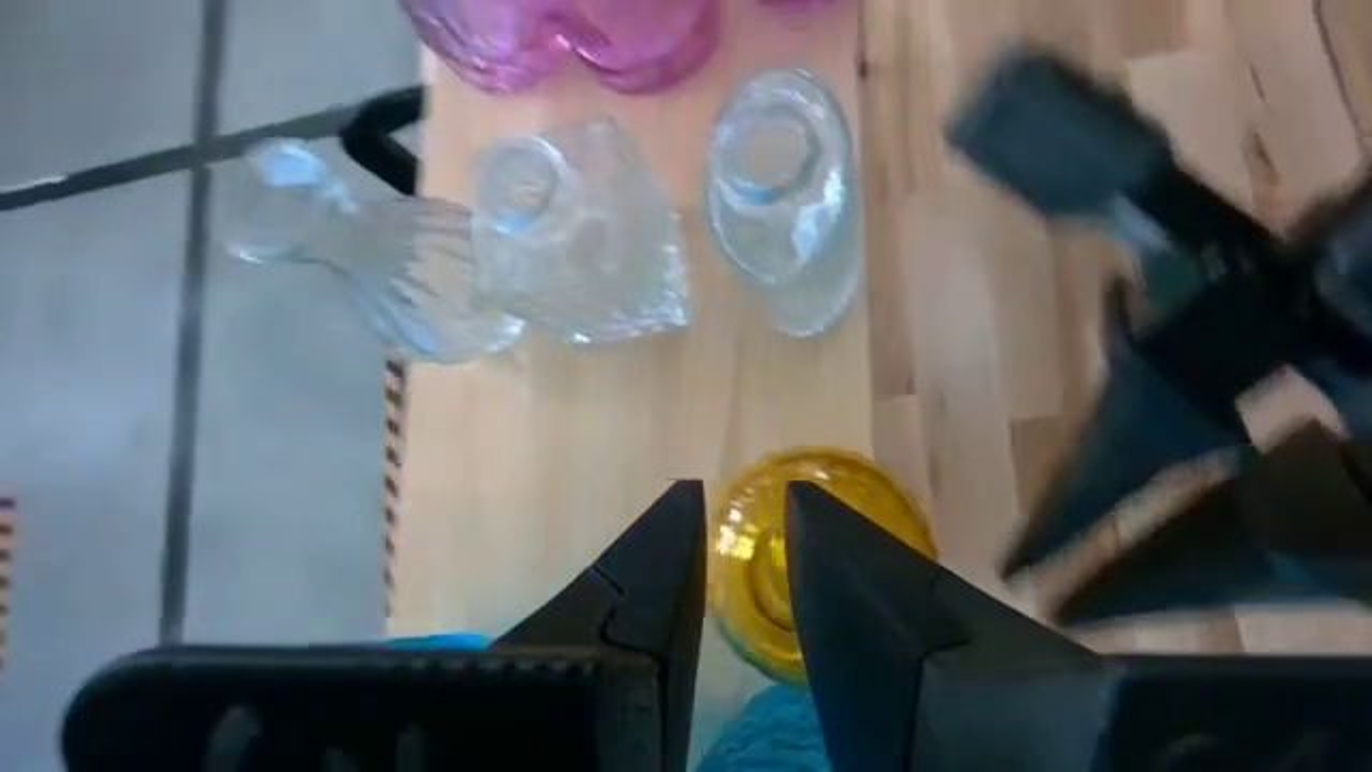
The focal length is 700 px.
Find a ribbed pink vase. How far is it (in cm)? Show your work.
Location: (646, 41)
Opposite edges: (429, 46), (714, 46)
Size in pixels = 714 − 429 = 285 px
Physical size ≈ 12.0 cm
Distance from the camera = focal length × physical size / size in pixels = 700 × 12.0 / 285 = 29.5 cm
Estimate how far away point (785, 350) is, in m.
0.258
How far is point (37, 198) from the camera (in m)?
1.932
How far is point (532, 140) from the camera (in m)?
0.207
